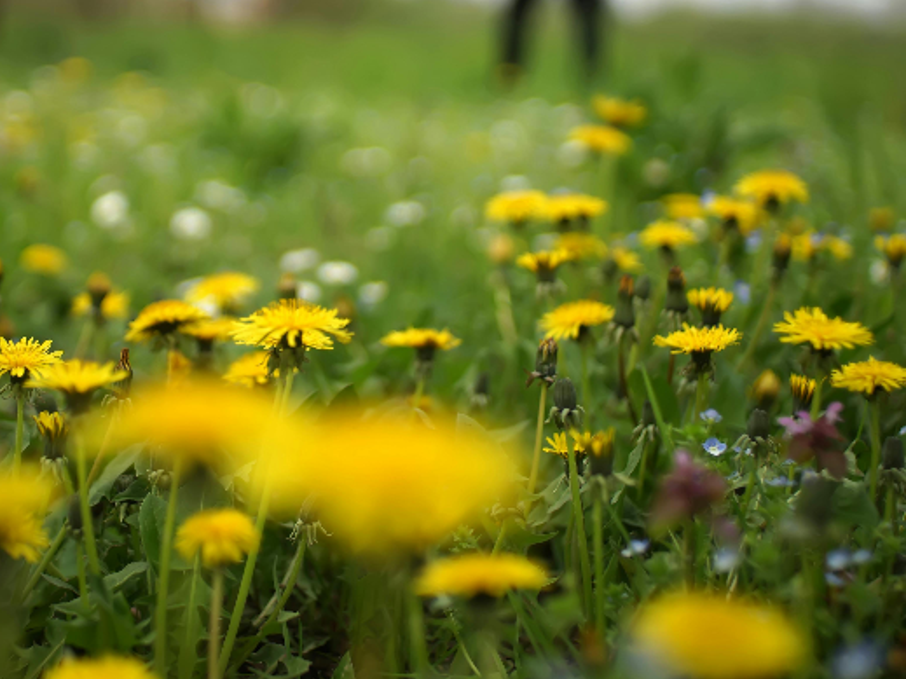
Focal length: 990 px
### From this vantage point, how far off is the dandelion flower located at (720, 639)? Round it.
23 cm

